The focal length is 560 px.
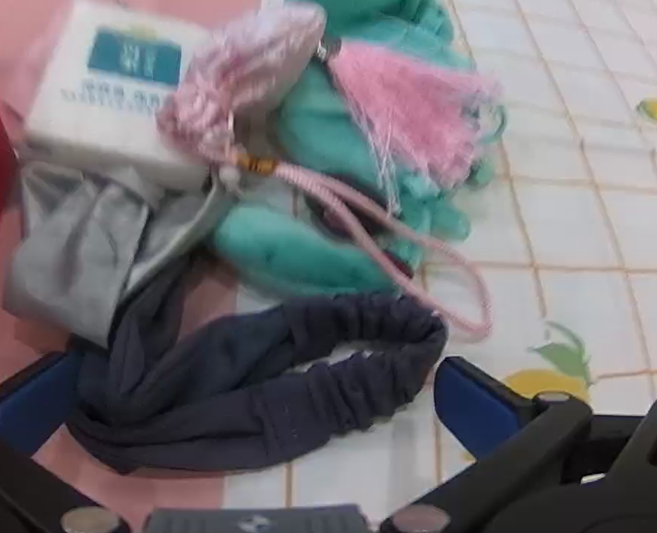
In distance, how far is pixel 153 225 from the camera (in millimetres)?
175

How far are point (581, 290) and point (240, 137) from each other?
0.153 metres

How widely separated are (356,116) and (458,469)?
0.136m

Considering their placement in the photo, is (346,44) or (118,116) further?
(346,44)

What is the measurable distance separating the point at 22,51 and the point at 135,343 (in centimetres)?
19.6

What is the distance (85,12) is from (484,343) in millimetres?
221

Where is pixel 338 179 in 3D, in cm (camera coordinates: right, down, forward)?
(0.4, -3.2, 20.4)

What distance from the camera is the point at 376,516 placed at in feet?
0.550

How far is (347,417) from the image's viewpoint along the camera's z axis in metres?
0.176

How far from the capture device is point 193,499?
6.41 inches

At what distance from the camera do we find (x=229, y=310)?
0.649 ft

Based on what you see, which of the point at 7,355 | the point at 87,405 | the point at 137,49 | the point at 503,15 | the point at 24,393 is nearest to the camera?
the point at 24,393

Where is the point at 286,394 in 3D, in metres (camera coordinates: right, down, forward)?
(-0.012, 0.039, 0.169)

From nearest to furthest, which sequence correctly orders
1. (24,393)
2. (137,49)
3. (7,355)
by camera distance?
1. (24,393)
2. (7,355)
3. (137,49)

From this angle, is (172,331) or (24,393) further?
(172,331)

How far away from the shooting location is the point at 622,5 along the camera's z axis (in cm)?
36.2

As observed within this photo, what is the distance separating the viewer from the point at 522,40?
312 millimetres

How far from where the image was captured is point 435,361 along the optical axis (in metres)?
0.180

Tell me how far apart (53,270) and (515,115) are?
230 millimetres

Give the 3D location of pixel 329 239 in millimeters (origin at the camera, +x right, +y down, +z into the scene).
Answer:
(0, -9, 194)

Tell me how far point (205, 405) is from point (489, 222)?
0.142 metres

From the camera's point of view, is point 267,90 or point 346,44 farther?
point 346,44

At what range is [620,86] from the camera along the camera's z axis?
0.996 ft
